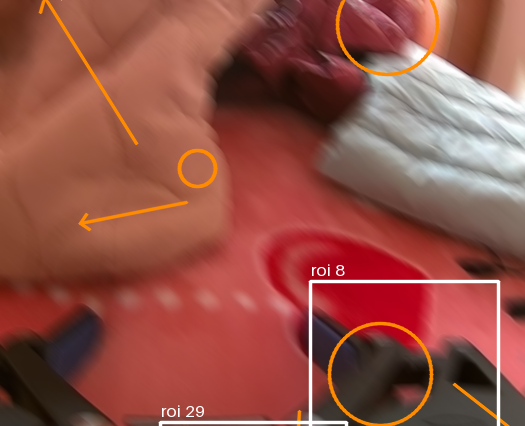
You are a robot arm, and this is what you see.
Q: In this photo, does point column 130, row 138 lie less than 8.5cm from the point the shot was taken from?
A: no
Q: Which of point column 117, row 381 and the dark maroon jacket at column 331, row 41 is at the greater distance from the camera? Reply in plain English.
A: Probably the dark maroon jacket at column 331, row 41.
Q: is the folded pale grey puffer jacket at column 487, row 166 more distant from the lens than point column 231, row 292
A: yes
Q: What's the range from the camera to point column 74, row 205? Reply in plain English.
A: I'd say 13.3cm.
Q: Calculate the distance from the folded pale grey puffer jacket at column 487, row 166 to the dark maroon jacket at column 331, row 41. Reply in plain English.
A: Estimated: 17.8cm.
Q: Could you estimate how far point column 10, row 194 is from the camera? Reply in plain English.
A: I'd say 12.1cm.
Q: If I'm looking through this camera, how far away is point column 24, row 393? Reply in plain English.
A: The camera is 6.0cm from point column 24, row 393.
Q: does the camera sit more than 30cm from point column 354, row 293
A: no
